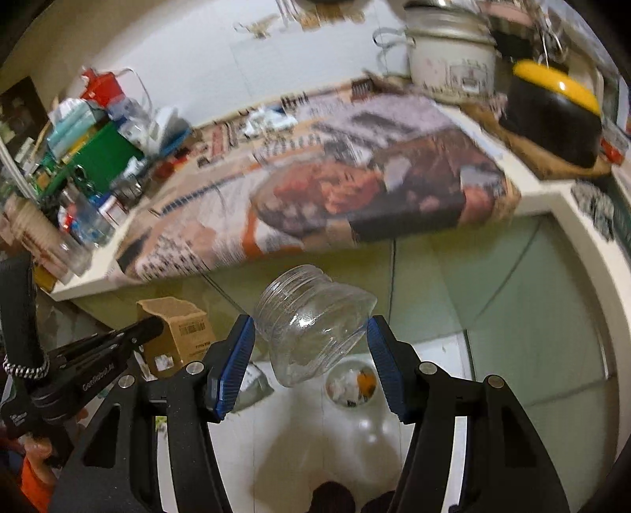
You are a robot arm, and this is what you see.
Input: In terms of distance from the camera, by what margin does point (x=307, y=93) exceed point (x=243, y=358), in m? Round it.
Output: 0.50
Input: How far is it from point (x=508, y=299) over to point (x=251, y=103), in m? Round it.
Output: 0.92
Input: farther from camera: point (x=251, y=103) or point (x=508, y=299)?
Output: point (x=251, y=103)
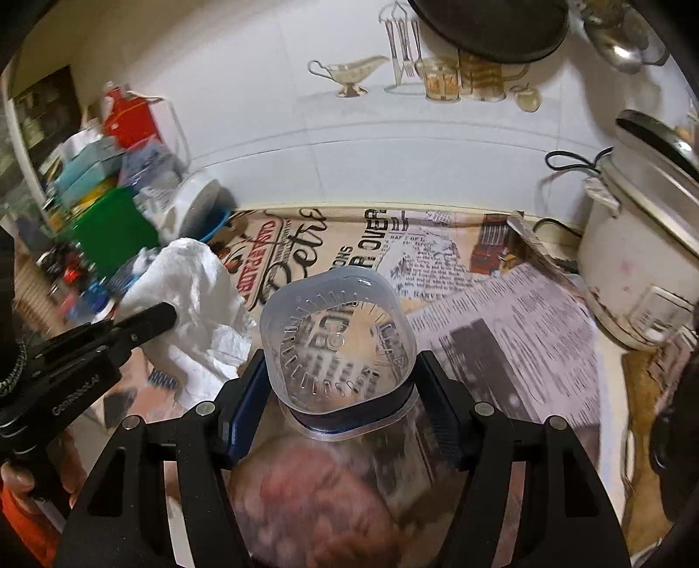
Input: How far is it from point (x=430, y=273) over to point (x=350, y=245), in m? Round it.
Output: 0.15
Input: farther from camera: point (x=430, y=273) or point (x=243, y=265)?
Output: point (x=243, y=265)
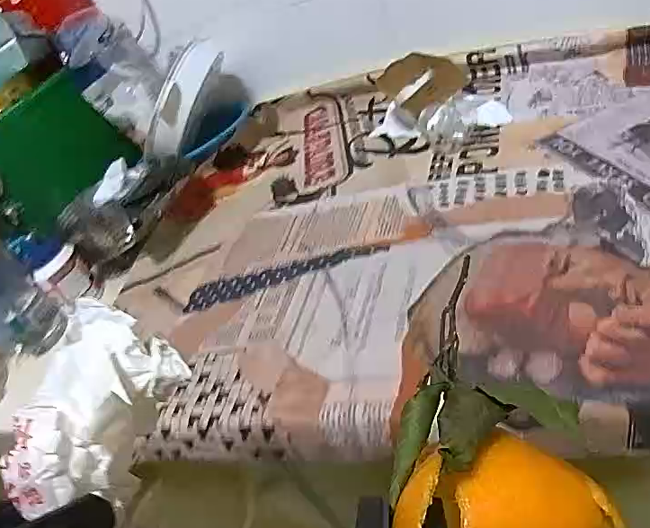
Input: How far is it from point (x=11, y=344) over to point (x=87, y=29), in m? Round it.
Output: 0.42
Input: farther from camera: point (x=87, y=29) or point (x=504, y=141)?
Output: point (x=87, y=29)
